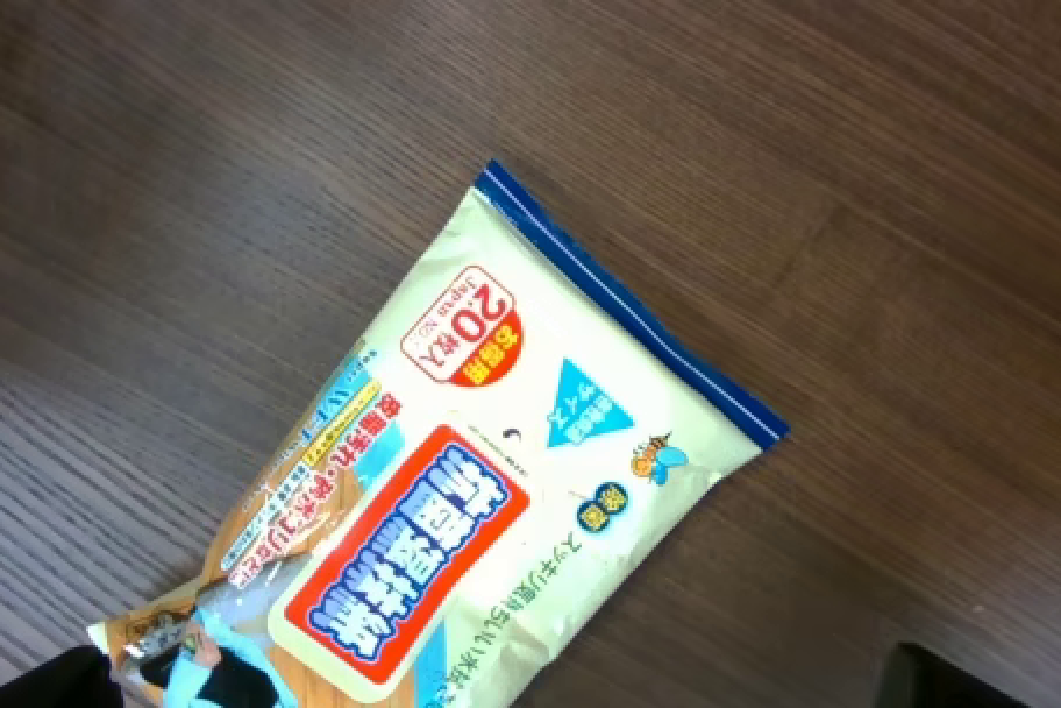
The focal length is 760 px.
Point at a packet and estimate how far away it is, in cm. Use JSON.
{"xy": [515, 434], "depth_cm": 25.5}
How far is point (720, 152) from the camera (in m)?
0.27
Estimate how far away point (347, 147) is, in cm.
27.3
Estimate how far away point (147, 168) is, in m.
0.28
